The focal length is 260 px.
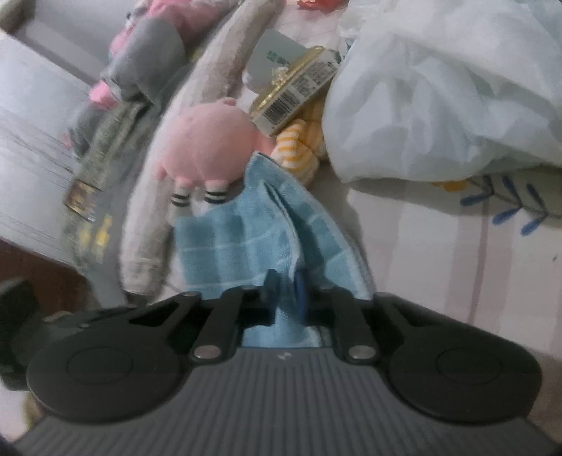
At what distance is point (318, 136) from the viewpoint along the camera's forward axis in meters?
0.183

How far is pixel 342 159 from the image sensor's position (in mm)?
156

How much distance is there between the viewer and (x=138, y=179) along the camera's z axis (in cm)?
29.3

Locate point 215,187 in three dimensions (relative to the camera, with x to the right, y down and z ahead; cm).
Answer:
(-6.4, -2.8, 23.3)

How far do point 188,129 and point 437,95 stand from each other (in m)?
0.205

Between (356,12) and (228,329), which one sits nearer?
(228,329)

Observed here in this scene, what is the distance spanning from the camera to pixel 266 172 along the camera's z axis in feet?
0.556

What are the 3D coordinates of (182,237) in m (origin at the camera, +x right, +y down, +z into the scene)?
(-0.079, 0.015, 0.191)

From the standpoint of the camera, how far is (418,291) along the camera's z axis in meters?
0.137

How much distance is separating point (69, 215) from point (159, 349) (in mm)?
673

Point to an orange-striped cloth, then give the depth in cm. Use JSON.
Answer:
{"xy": [299, 147], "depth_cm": 18.0}

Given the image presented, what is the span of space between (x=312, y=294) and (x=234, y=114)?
17.3cm

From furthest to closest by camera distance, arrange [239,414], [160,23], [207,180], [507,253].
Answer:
[160,23], [207,180], [507,253], [239,414]

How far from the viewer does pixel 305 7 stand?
35.2cm

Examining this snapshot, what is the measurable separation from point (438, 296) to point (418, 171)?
72 mm

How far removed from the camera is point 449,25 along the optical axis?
69 mm

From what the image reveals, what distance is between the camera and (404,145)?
0.386 ft

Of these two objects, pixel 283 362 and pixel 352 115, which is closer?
pixel 283 362
